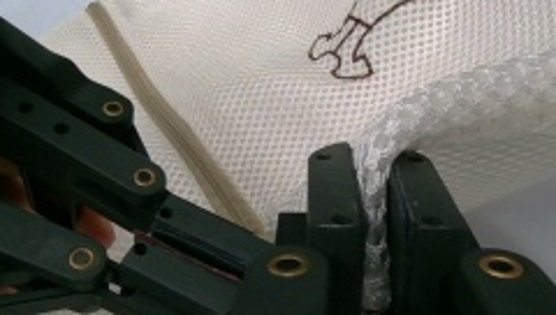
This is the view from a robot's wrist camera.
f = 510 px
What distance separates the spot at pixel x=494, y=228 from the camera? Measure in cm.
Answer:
18.1 centimeters
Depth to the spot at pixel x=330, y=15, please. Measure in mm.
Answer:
273 millimeters
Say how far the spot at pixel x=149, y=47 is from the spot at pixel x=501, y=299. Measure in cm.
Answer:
30.1 centimeters
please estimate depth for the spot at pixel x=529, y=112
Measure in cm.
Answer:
11.6 centimeters
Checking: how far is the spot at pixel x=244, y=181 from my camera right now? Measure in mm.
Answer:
236 millimeters
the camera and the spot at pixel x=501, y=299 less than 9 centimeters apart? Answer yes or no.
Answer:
yes
